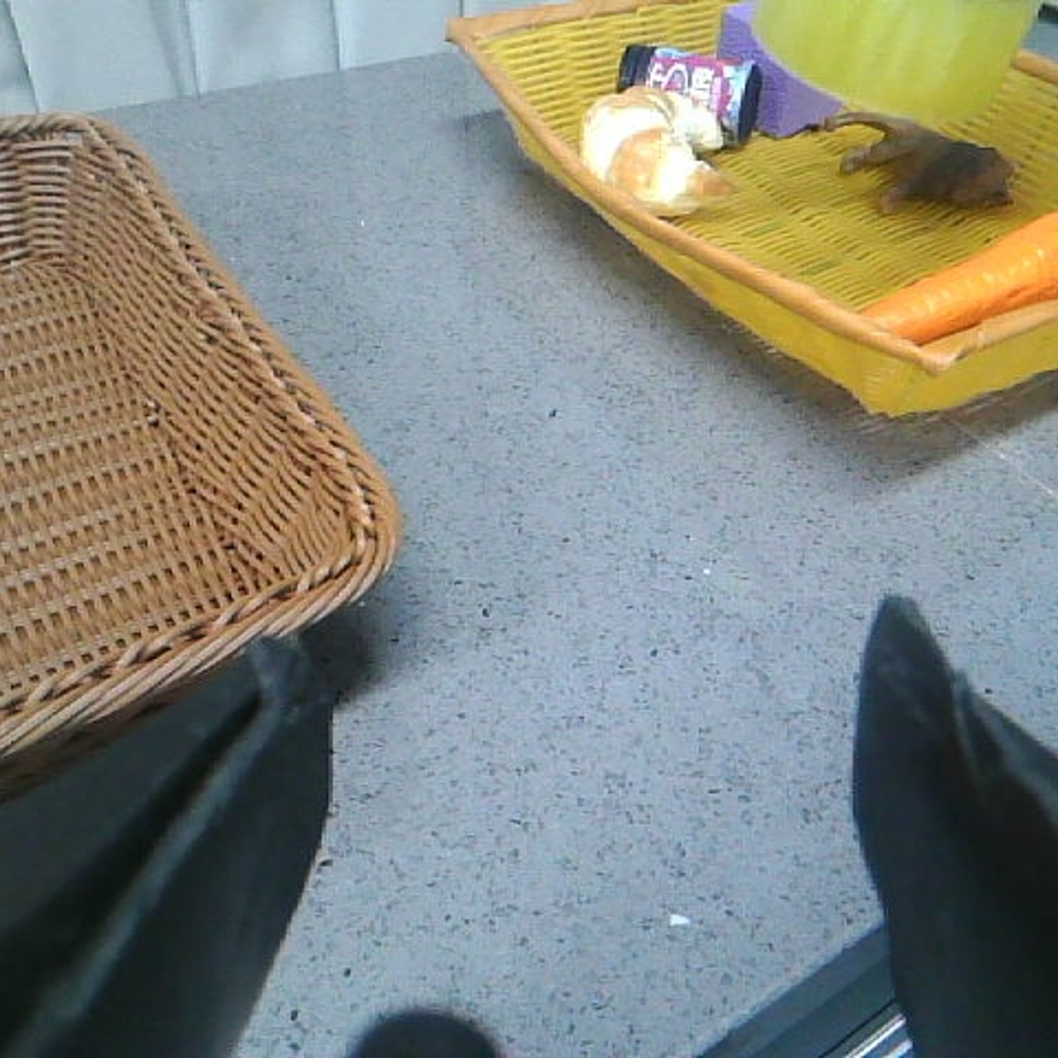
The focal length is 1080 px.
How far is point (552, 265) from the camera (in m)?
0.56
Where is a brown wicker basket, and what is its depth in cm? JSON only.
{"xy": [142, 497], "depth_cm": 40.3}
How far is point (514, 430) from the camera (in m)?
0.46
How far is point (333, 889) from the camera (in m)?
0.31
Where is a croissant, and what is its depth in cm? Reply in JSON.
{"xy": [642, 133], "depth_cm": 56.4}
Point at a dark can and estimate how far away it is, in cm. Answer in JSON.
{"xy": [726, 87], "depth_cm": 62.3}
